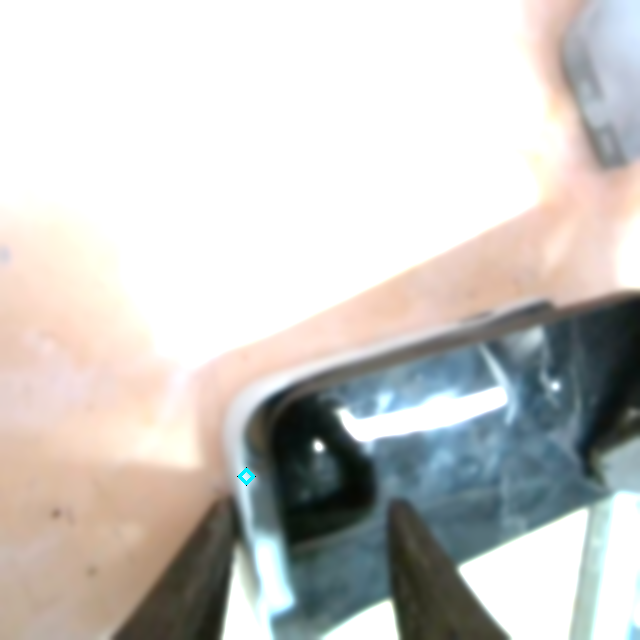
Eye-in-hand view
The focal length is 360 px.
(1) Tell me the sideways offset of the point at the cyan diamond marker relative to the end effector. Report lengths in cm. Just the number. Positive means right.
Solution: -1.5
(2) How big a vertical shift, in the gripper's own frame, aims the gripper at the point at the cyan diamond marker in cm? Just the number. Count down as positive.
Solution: -1.6
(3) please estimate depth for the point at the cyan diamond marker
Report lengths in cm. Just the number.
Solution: 8.8
